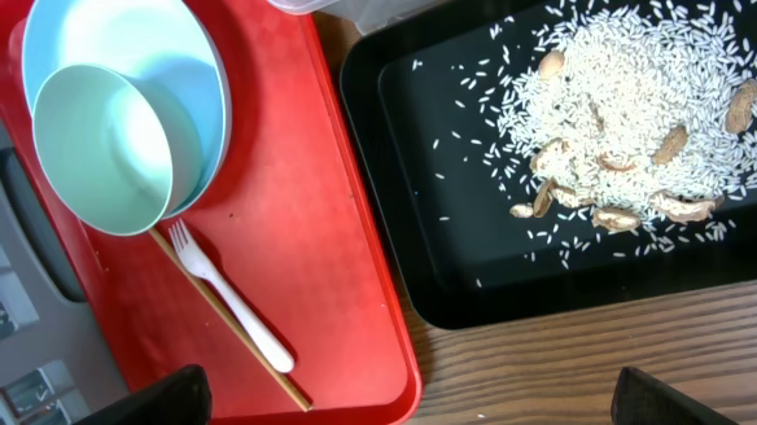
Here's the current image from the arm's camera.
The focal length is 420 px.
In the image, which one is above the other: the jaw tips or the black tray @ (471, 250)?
the black tray @ (471, 250)
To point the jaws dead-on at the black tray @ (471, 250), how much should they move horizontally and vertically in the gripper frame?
right 4.1 cm and down 6.3 cm
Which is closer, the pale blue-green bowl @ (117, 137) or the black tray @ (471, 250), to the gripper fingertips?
the black tray
